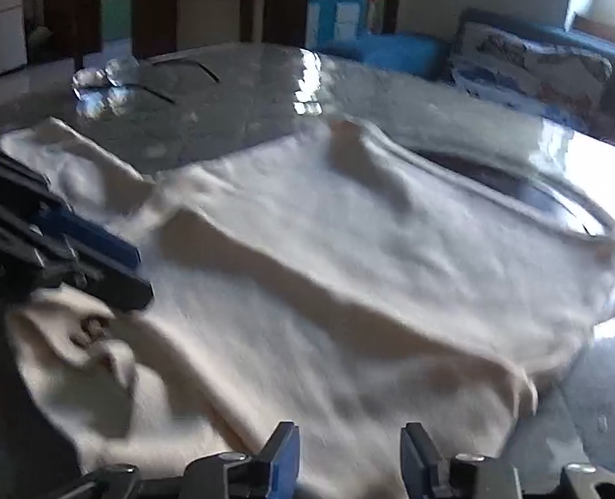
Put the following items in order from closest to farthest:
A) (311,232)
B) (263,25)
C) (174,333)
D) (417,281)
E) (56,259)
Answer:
(56,259) < (174,333) < (417,281) < (311,232) < (263,25)

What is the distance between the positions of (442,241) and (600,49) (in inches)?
68.89

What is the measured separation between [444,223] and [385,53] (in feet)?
4.718

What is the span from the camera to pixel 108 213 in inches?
12.61

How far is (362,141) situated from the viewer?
42.0cm

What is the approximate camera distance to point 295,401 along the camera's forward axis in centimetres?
18.8

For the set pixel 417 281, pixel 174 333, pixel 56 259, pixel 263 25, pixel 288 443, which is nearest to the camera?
pixel 288 443

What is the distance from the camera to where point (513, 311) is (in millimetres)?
257

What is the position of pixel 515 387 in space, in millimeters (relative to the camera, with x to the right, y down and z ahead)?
(81, 53, 181)

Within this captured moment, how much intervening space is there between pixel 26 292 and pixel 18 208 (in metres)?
0.075

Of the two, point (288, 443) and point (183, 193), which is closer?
point (288, 443)

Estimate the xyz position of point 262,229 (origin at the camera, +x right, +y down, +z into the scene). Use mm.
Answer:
(-27, -12, 312)

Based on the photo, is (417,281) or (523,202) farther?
(523,202)

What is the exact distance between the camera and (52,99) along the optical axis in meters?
0.582

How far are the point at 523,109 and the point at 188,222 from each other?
159.2 cm

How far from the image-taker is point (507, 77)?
169.5 centimetres

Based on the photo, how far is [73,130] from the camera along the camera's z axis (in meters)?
0.440

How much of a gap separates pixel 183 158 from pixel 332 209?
0.146 m

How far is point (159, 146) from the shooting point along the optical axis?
43.3 cm

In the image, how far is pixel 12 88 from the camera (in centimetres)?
342.4

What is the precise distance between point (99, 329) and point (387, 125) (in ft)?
1.239

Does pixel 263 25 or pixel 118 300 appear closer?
pixel 118 300

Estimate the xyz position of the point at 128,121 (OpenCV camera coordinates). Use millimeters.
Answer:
(-185, -135, 493)
